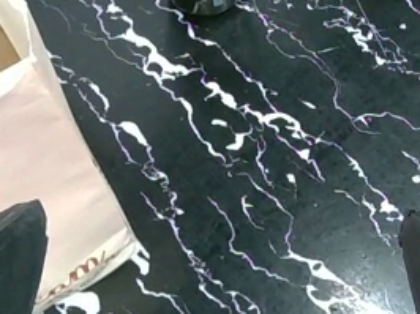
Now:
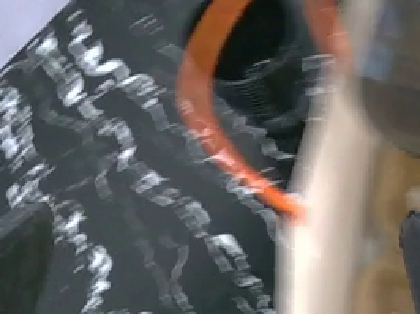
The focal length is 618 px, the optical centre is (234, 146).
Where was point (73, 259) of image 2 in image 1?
out of view
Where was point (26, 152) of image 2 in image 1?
out of view
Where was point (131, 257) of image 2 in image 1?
hidden
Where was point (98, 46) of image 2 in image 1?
out of view
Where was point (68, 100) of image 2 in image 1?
out of view
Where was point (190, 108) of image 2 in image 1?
out of view
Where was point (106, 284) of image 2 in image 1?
out of view
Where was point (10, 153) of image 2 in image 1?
out of view
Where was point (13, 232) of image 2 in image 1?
on the gripper
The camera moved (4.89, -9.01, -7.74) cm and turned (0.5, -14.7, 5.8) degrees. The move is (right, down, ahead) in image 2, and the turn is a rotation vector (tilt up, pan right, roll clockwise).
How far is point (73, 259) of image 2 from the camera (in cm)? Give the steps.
Same point in image 1: out of view, so can't triangulate
Depth by eye: about 58.4 cm
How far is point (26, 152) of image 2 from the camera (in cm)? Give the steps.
Same point in image 1: out of view, so can't triangulate
Depth by eye: about 64.2 cm
